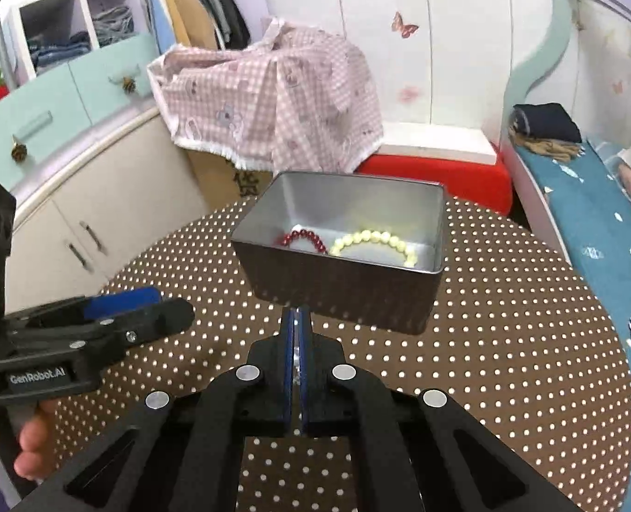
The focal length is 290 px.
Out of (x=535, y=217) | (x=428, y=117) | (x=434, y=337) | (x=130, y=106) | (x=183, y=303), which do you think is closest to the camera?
(x=183, y=303)

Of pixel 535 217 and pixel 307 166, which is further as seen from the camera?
pixel 535 217

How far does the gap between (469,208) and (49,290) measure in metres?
0.87

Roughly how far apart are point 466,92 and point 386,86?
401mm

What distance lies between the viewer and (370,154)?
1.11 meters

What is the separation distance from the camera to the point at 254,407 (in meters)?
0.07

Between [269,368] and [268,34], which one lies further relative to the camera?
[268,34]

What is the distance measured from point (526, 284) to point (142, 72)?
112.7 cm

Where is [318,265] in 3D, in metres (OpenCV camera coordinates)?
(0.002, 0.006, 0.177)

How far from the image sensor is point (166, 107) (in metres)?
0.73

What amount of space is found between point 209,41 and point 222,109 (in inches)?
18.17

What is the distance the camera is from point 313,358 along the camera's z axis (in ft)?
0.29

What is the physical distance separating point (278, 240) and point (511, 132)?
131.3cm

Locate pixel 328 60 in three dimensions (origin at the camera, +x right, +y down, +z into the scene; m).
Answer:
(0.058, -0.660, 0.810)

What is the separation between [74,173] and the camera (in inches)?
20.67

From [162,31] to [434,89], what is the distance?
46.95 inches

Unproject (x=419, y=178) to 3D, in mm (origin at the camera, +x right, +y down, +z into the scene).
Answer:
(436, -317, 1111)

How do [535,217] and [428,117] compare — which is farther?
[428,117]

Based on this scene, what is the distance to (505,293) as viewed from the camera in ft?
0.67

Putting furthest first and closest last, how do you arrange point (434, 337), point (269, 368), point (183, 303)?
1. point (434, 337)
2. point (183, 303)
3. point (269, 368)

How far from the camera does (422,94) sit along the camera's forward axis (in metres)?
1.16

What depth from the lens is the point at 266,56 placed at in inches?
24.65

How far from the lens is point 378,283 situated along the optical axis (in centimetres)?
16.8
